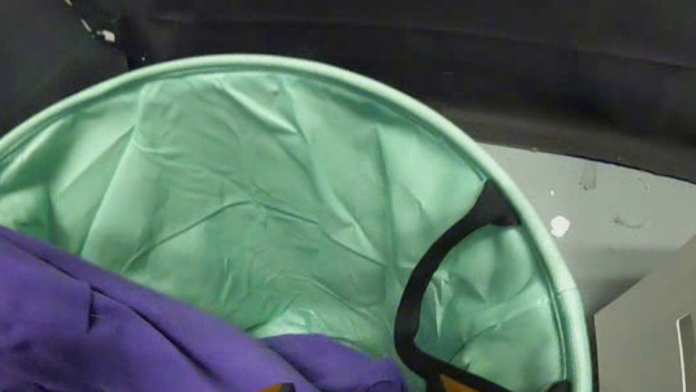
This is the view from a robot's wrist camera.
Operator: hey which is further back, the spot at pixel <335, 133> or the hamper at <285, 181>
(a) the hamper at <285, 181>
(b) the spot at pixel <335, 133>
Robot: a
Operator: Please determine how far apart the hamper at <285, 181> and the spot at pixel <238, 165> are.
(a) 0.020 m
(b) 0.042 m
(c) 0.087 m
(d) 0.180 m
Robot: b
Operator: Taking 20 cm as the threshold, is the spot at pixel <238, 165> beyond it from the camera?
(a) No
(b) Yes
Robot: b
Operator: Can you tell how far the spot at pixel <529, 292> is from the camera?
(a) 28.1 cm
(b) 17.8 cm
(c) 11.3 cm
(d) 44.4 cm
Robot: b
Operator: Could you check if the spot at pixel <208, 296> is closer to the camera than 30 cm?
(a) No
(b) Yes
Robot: a
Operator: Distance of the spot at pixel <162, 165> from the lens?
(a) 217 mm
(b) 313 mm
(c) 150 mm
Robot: b
